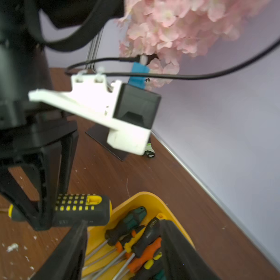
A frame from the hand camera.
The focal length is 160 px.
tool tip to the held handle seen at column 80, row 208 (centimeters): 6.2
